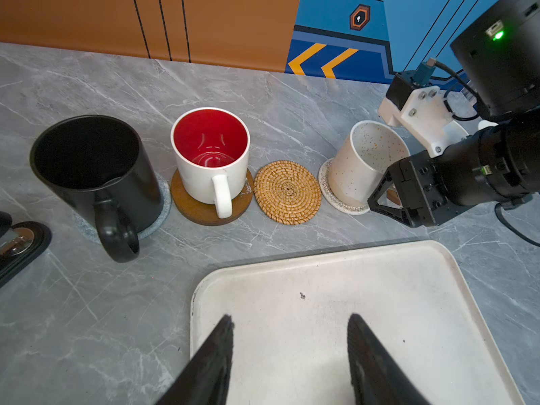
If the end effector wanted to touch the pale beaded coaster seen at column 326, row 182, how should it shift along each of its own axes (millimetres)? 61 mm to the right, 58 mm down, 283 mm forward.
